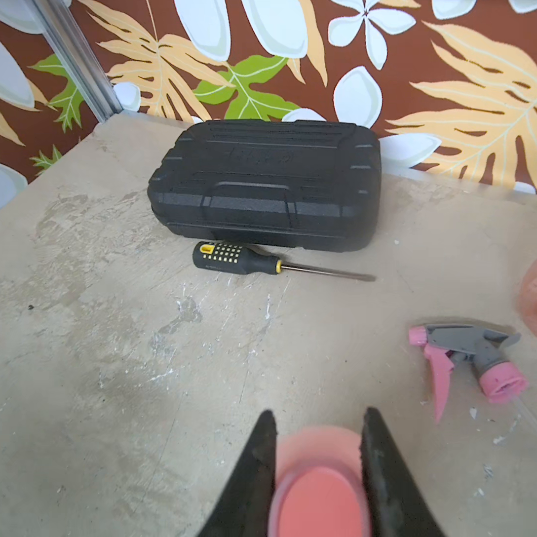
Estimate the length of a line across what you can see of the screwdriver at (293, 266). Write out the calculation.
True size: about 19.0 cm
Edge pixels: (193, 252), (375, 278)
Size in pixels = sqrt((375 - 193)^2 + (278 - 252)^2) = 184 px
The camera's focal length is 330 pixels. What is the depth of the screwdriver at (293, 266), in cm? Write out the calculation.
Depth = focal length * true size / size in pixels = 330 * 19.0 / 184 = 34.1 cm
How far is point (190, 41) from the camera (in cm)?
46.2
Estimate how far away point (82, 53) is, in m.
0.543
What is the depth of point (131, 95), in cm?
59.1
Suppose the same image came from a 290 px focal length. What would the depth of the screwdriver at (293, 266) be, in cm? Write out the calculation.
Depth = focal length * true size / size in pixels = 290 * 19.0 / 184 = 29.9 cm
